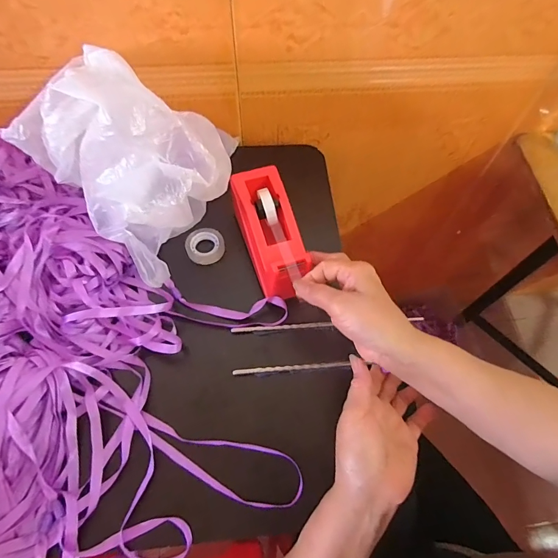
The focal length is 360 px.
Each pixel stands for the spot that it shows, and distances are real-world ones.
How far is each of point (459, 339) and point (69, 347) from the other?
43.46 inches

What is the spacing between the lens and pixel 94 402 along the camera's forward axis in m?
0.361

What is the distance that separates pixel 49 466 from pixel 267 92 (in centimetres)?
50.5

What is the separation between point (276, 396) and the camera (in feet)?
1.306

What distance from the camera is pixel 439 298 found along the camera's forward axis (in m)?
1.134

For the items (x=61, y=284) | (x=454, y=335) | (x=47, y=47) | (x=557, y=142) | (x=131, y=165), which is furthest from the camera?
(x=454, y=335)

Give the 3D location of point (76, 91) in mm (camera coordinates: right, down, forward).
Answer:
(-156, -144, 293)

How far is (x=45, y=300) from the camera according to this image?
390 mm

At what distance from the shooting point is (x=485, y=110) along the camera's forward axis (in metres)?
0.578

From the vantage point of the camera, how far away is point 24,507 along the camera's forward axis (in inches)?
12.39

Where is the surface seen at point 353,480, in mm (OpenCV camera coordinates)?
(63, 170, 290)

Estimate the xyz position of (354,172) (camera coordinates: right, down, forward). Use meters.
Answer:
(0.143, -0.198, 0.690)

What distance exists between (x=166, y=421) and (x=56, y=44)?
443mm

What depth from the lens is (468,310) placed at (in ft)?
3.578

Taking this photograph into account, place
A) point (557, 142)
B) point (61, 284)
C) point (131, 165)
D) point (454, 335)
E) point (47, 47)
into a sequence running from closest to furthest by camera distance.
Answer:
point (131, 165)
point (61, 284)
point (47, 47)
point (557, 142)
point (454, 335)

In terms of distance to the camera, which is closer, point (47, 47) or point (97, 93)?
point (97, 93)

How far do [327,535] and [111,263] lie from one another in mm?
347

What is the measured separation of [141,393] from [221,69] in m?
0.413

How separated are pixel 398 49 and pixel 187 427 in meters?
0.525

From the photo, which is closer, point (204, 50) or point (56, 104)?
point (56, 104)

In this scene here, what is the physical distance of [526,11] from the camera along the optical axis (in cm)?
45.4

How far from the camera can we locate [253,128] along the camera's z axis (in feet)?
1.830
